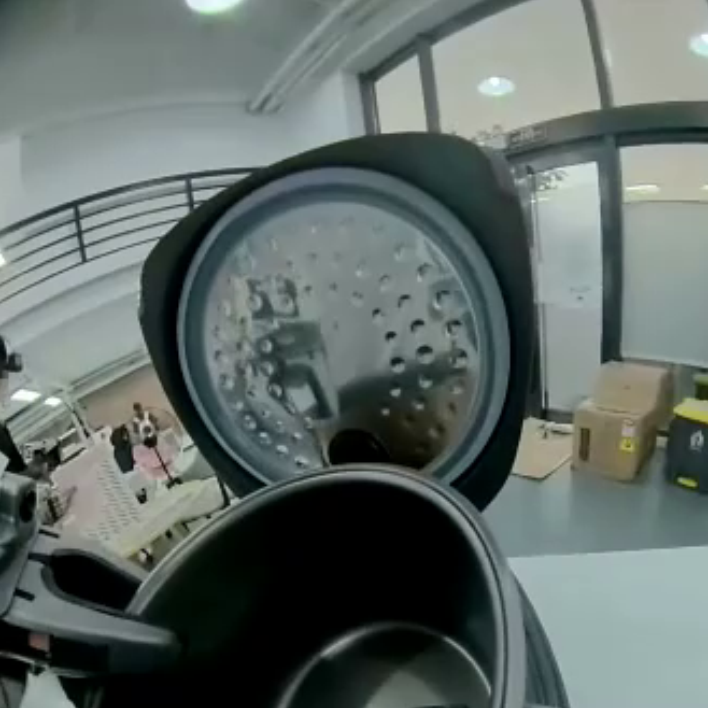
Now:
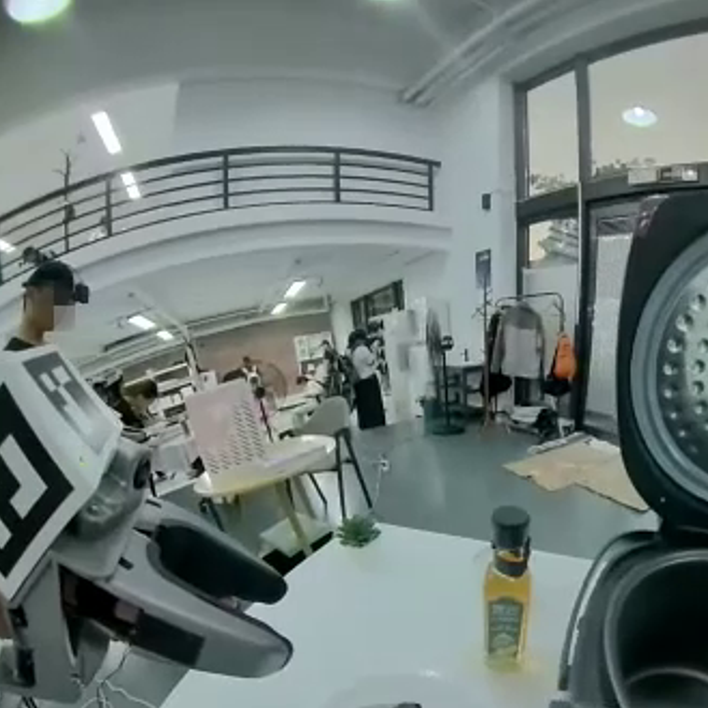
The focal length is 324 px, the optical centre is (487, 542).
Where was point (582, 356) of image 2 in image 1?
hidden
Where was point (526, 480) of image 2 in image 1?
hidden
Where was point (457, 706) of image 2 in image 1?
out of view
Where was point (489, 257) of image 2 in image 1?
hidden
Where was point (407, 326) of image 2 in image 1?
hidden
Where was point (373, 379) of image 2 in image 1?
hidden
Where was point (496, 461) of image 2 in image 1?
hidden
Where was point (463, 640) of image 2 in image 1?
hidden
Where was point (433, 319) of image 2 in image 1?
hidden
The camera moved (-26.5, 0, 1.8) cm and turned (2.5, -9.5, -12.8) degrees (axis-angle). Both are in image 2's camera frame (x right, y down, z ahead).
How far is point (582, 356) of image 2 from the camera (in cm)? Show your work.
Match in image 1: hidden, so can't triangulate
Depth by eye: about 309.7 cm
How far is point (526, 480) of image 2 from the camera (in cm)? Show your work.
Match in image 1: hidden, so can't triangulate
Depth by eye: about 257.9 cm
